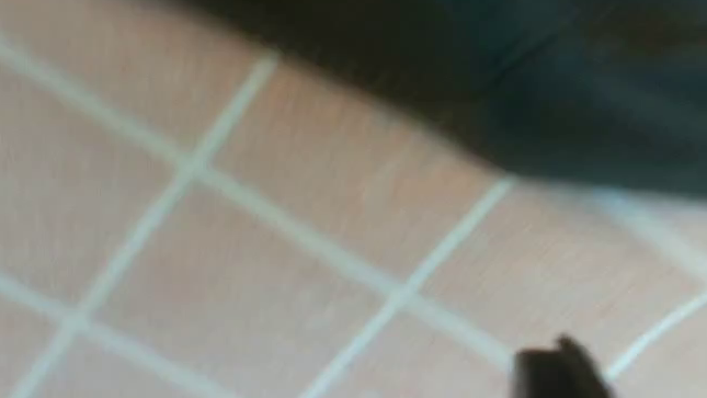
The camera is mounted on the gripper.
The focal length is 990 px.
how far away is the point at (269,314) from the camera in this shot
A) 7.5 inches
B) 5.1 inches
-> A)
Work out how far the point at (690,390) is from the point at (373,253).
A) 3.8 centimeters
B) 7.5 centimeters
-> B)
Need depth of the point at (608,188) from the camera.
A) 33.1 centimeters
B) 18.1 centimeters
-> B)
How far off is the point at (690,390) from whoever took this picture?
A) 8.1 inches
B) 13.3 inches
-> A)
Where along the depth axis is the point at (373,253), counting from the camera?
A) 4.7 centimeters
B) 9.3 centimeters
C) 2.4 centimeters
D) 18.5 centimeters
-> D)
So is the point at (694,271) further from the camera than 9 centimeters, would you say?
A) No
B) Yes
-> B)
